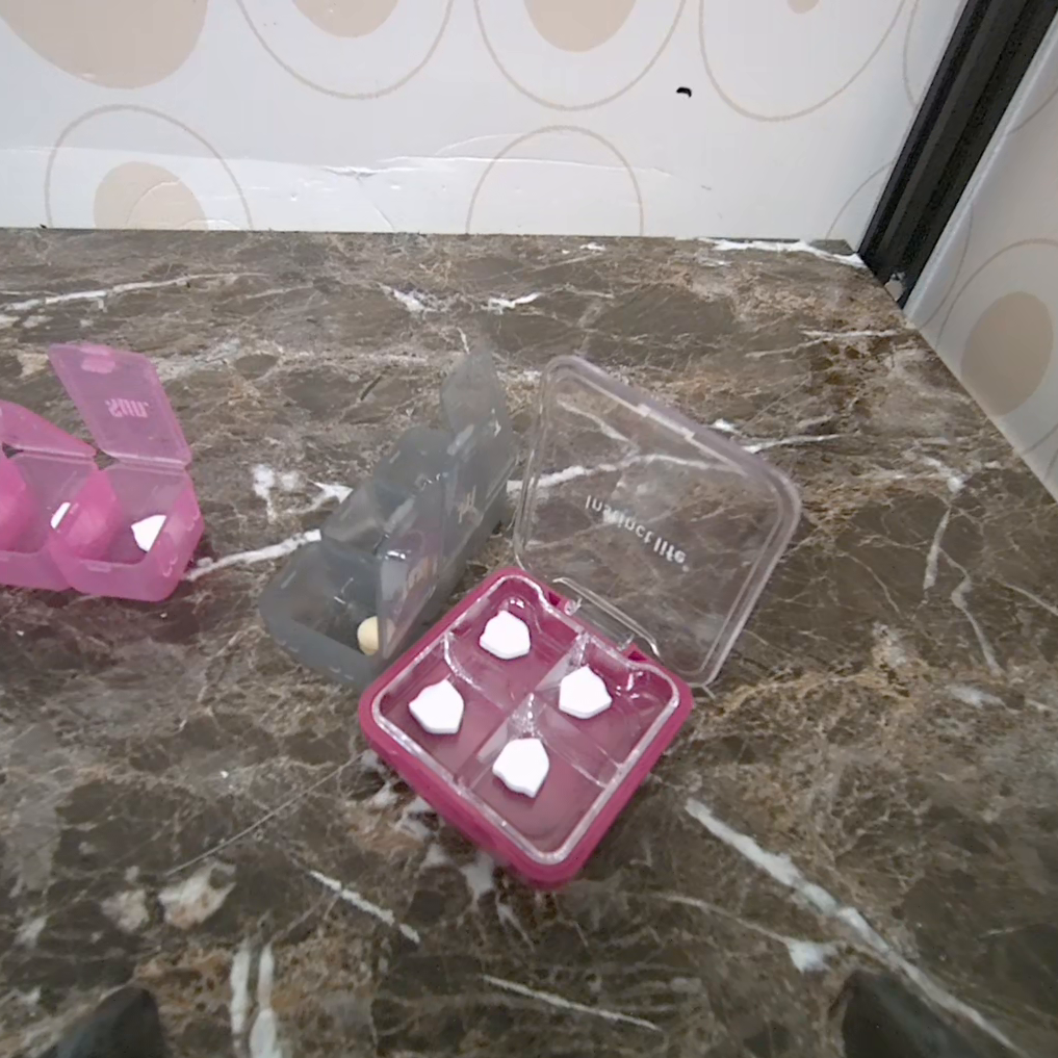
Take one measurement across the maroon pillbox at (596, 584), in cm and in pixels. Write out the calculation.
True size ≈ 10.0 cm
Opposite edges: (458, 828), (690, 419)
Size in the image = √((690 − 458)² + (828 − 419)²) = 470 px
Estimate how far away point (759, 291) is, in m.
0.348
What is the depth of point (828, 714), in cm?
20.6
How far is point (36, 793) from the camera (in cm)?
17.6
